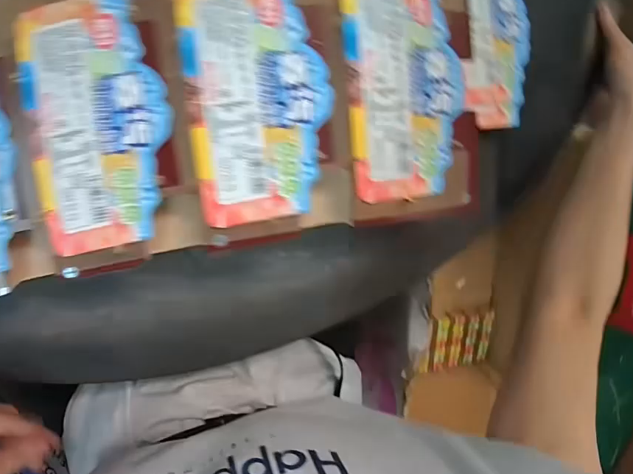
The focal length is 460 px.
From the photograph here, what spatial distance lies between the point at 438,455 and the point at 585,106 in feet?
1.189

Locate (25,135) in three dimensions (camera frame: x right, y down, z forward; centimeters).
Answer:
(-16.3, -6.3, 21.4)

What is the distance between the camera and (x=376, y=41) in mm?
257

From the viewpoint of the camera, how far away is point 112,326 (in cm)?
31.8

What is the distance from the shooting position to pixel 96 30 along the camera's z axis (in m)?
0.211

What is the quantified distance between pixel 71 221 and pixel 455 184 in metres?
0.245

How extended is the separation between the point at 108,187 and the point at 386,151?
6.61 inches

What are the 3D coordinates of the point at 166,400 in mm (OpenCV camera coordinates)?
(-133, 142, 365)

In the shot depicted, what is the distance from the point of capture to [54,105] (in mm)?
215

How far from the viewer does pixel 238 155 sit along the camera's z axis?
25.3 centimetres

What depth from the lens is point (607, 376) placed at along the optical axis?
178.9cm

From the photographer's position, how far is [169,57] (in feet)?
0.750

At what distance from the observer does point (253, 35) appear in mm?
239

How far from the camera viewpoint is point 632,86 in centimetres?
35.2

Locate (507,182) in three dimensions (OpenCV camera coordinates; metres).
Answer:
(0.172, -0.053, 0.385)
